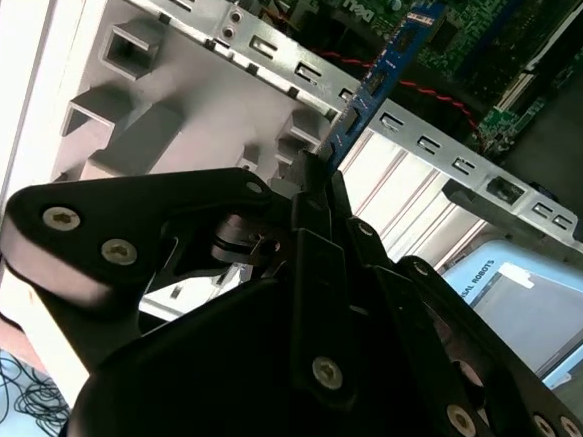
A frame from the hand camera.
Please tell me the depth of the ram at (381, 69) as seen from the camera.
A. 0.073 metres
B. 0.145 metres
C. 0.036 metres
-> B
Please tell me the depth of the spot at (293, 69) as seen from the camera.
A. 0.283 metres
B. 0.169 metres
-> B
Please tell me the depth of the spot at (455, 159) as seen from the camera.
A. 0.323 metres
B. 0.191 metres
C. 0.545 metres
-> B
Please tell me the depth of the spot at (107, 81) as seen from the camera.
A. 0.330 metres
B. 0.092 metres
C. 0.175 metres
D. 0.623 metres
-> A
